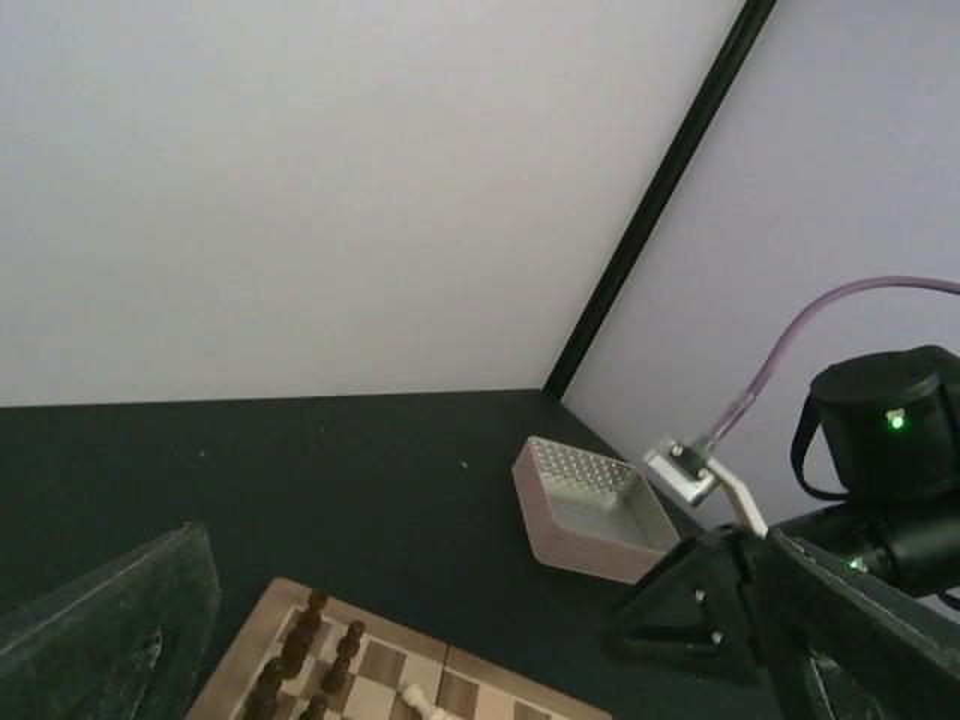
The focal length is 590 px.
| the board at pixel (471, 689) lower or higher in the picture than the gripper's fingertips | Lower |
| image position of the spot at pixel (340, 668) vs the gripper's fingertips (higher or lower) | Lower |
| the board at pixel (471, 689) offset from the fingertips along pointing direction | 21 centimetres |
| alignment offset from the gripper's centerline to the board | Left: 1 centimetre; down: 33 centimetres |
